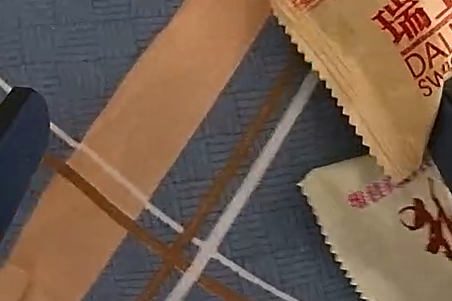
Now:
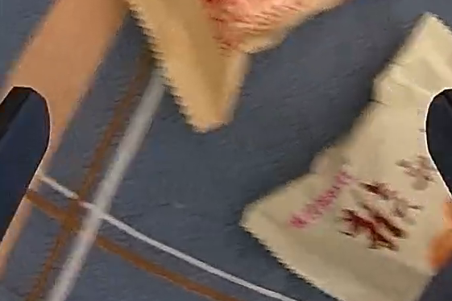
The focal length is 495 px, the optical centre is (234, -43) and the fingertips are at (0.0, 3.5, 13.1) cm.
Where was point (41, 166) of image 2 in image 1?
[143, 192]
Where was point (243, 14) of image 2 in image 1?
[445, 45]
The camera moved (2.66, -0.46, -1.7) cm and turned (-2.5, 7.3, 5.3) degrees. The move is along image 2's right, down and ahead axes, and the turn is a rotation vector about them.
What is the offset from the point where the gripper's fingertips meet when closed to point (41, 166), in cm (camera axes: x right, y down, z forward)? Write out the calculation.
Same point in image 1: (143, 192)
Lens distortion: too large to triangulate
Depth ≈ 13.7 cm
Right of the camera ≈ -6.0 cm
Down from the camera ≈ 6.5 cm
From the fingertips = (right, down, depth) - fingertips = (-6.0, 6.5, 13.7) - (0.0, 3.5, 13.1) = (-6.0, 3.0, 0.6) cm
Would closing now pinch that exact spot? no
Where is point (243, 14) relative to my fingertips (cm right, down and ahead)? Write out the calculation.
Same point in image 1: (445, 45)
Lens distortion: too large to triangulate
Depth ≈ 12.5 cm
Right of the camera = (x - centre x) × depth / focal length = (243 - 234) × 12.5 / 495 = 0.2 cm
Down from the camera = (y - centre y) × depth / focal length = (14 - (-43)) × 12.5 / 495 = 1.4 cm
From the fingertips = (right, down, depth) - fingertips = (0.2, 1.4, 12.5) - (0.0, 3.5, 13.1) = (0.2, -2.1, -0.6) cm
Would closing now pinch that exact spot? no
